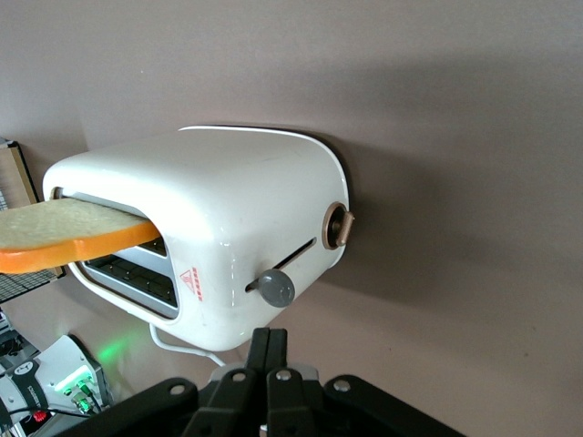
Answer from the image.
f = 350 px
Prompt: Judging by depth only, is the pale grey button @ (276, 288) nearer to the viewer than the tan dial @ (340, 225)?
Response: Yep

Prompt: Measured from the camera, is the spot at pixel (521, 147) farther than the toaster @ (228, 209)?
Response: Yep

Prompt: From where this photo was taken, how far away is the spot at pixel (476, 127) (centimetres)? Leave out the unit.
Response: 24.5

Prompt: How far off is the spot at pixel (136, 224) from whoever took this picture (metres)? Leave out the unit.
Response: 0.226

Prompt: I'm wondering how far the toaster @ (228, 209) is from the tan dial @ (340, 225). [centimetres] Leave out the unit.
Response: 11.2

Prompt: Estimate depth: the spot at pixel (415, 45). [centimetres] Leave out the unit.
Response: 24.9

